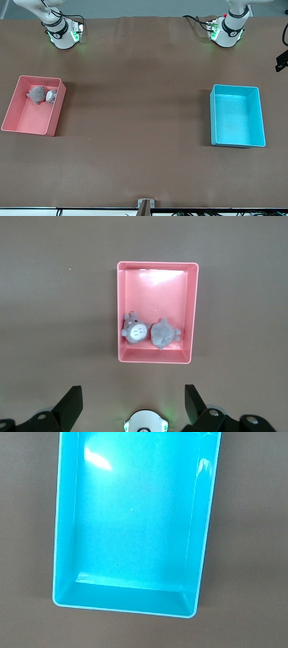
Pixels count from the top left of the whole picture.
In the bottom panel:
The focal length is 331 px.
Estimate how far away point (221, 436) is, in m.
0.589
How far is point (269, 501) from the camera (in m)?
0.611
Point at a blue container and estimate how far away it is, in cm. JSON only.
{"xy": [134, 510], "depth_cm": 61.9}
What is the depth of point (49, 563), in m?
0.644
